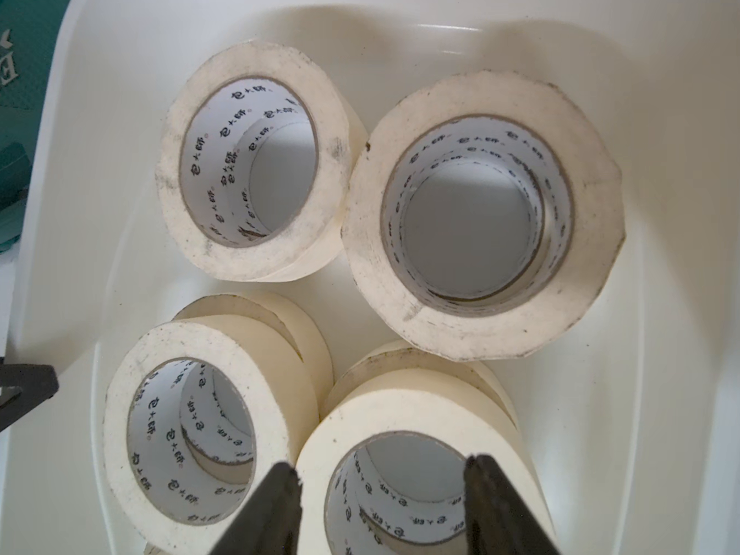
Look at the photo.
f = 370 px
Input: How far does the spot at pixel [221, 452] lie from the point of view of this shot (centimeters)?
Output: Roughly 23.0 cm from the viewpoint.
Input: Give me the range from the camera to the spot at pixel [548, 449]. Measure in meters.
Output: The spot at pixel [548, 449] sits about 0.214 m away.
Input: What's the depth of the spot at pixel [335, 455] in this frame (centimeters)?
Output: Close to 16.8 cm.
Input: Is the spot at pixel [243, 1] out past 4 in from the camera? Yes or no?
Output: Yes.
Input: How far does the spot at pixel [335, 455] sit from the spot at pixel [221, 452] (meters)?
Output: 0.101 m
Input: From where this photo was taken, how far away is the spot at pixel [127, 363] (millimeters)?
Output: It's about 201 mm away.
